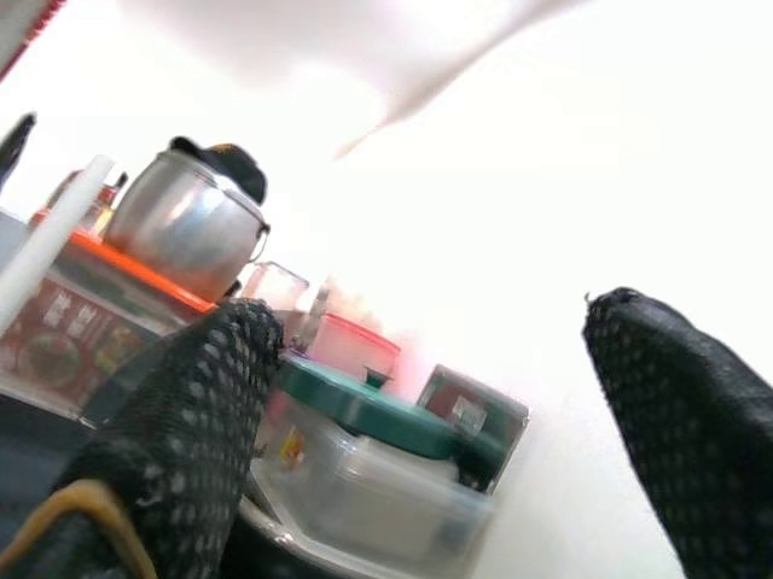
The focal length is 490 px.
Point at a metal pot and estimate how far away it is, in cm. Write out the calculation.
Position in the image: (186, 222)
Edge pixels: (163, 274), (220, 175)
Apparent size = √((220 − 163)² + (274 − 175)²) = 114 px
Physical size ≈ 21.3 cm
Distance from the camera = focal length × physical size / apparent size = 490 × 21.3 / 114 = 91.6 cm
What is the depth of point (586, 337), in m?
0.099
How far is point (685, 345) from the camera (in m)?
0.072
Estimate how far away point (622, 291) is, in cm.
9.2
